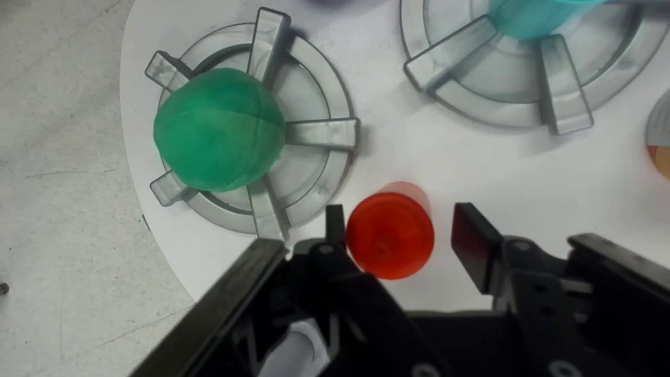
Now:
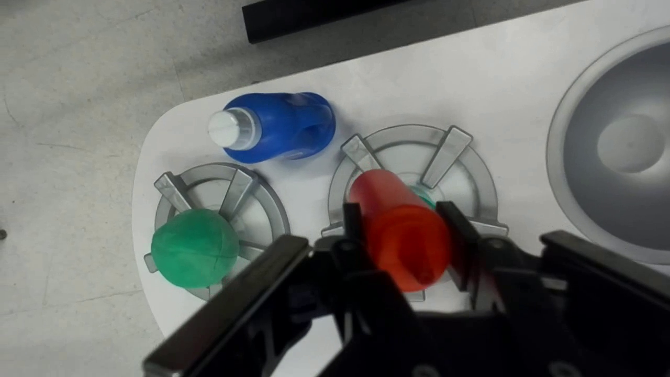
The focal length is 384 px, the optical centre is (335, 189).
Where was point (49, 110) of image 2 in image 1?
[32, 137]
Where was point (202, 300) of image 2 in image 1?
[243, 244]
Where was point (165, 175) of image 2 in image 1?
[159, 54]
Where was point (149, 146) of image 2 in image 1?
[132, 42]
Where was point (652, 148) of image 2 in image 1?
out of view
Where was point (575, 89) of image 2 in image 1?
out of view
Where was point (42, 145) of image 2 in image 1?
[30, 177]
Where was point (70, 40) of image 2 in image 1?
[41, 54]
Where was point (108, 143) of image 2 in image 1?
[100, 157]
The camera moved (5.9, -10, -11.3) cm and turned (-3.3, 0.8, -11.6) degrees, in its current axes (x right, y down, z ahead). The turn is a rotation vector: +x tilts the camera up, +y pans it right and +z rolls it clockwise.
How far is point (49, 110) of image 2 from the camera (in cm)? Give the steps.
Match in image 1: (32, 137)
Lens distortion: small
With the camera's turn undone = (32, 137) rotated by (3.3, -0.8, 11.6) degrees = (38, 51)
Disparity in y = 51 − 110 = -59 px
Pixels from centre = 51 − 189 = -138 px
Depth = (focal length × move down − pixels from centre × move ahead) ÷ disparity = (384 × (-10) − (-138) × (-11.3)) ÷ (-59) = (-3840 − 1559.4) ÷ (-59) = -5399.4 ÷ (-59) = 91.5 cm
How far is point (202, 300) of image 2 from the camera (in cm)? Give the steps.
Match in image 1: (243, 244)
Lens distortion: small
With the camera's turn undone = (243, 244) rotated by (3.3, -0.8, 11.6) degrees = (231, 202)
Disparity in y = 202 − 300 = -98 px
Pixels from centre = 202 − 189 = 13 px
Depth = (focal length × move down − pixels from centre × move ahead) ÷ disparity = (384 × (-10) − 13 × (-11.3)) ÷ (-98) = (-3840 − (-146.9)) ÷ (-98) = -3693.1 ÷ (-98) = 37.7 cm
